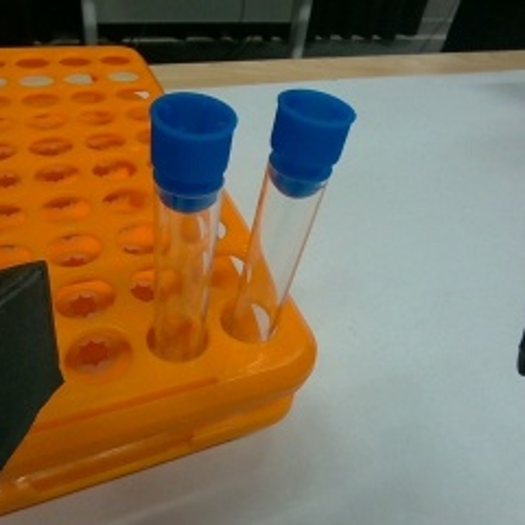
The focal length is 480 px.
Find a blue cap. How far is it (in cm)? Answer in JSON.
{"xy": [193, 119], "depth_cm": 9.2}
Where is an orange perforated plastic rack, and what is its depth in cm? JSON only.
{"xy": [16, 178], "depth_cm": 18.7}
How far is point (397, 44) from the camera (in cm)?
246.1
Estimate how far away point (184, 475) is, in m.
0.157
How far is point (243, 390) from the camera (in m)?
0.135
